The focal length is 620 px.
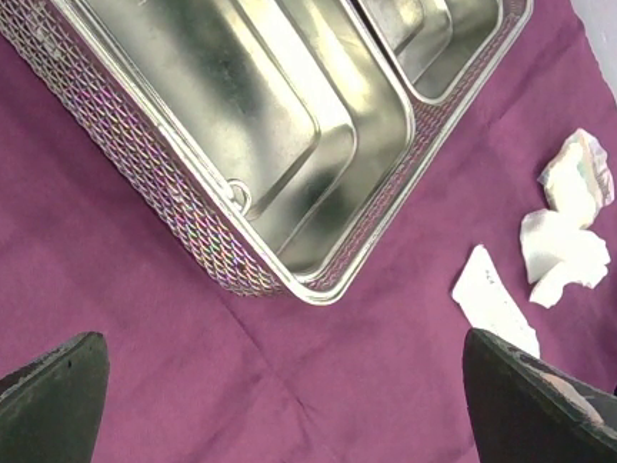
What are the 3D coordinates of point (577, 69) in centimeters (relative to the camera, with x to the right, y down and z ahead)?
(28.7, -17.3, 67.7)

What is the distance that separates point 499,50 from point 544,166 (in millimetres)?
189

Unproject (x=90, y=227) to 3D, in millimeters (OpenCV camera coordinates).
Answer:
(-106, -2, 296)

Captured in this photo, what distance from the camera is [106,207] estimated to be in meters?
0.303

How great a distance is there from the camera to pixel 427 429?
439mm

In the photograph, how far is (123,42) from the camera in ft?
1.036

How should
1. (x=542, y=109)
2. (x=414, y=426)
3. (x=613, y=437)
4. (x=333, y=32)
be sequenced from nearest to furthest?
1. (x=613, y=437)
2. (x=333, y=32)
3. (x=414, y=426)
4. (x=542, y=109)

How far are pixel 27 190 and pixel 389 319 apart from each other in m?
0.248

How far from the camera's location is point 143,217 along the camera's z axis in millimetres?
315

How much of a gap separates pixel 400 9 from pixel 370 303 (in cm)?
22.4

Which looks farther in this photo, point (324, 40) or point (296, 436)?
point (324, 40)

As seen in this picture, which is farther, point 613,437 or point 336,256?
point 336,256

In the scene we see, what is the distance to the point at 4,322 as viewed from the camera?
26.4 cm

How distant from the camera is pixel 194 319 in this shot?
0.327m

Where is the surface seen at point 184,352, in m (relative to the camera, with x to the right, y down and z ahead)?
(-0.065, 0.064, 0.320)

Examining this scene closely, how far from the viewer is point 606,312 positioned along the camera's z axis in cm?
64.4

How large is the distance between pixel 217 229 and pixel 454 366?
262mm

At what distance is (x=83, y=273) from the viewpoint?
0.291 m

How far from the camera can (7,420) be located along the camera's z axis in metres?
0.092

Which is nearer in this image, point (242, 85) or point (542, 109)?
point (242, 85)

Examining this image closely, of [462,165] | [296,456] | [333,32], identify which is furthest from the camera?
[462,165]

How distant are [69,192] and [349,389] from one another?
8.28 inches

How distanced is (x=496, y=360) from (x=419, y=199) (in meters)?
0.352
